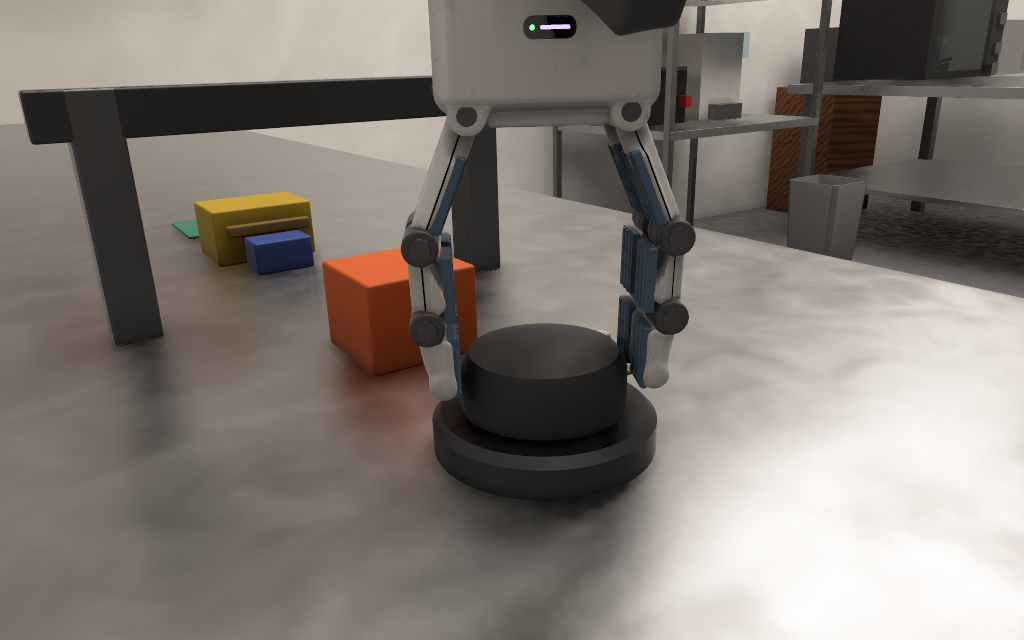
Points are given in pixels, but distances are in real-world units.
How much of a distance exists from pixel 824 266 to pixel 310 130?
319.1cm

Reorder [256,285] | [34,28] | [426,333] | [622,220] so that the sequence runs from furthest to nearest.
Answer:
1. [34,28]
2. [622,220]
3. [256,285]
4. [426,333]

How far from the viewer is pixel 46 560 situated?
271 mm

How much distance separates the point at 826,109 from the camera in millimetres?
4831

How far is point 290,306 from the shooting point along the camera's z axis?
551 millimetres

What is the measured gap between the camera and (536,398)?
0.988 feet

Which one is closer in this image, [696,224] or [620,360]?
[620,360]

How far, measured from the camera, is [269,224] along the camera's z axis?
2.173ft

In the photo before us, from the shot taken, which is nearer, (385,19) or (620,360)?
(620,360)

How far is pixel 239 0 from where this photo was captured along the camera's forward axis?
3137 mm

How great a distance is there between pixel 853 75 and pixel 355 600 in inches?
182.68

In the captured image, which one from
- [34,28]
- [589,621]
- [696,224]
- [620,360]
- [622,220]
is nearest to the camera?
[589,621]

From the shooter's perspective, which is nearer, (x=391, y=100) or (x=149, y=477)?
(x=149, y=477)

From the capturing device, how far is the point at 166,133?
1.519 ft

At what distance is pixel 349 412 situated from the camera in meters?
0.381

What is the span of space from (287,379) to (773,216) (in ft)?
16.914

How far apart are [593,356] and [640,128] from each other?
9.7cm

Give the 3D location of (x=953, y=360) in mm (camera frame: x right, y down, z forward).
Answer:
(255, 23, 425)

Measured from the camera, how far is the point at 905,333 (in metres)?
0.467

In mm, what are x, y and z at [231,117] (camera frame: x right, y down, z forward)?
(-183, -132, 482)

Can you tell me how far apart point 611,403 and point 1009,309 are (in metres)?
0.357

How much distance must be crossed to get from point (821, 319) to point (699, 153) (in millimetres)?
4706

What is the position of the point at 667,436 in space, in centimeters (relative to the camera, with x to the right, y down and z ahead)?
(7.3, 5.5, 34.8)
